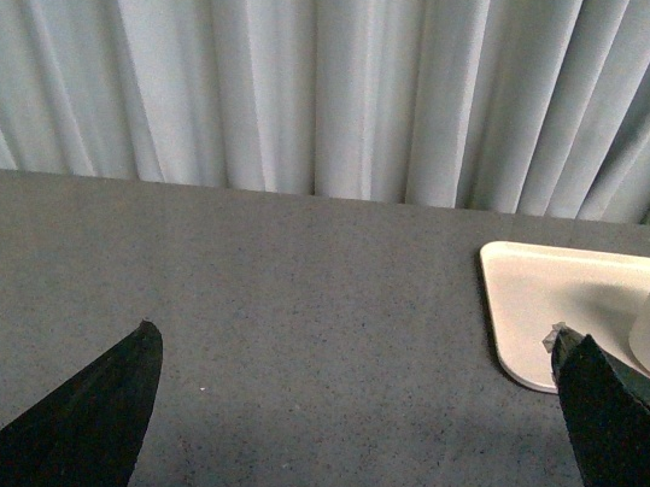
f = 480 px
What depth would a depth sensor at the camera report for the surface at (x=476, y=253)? 58.3 centimeters.
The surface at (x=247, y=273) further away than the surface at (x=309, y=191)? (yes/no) No.
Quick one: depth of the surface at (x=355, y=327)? 46.2 centimeters.
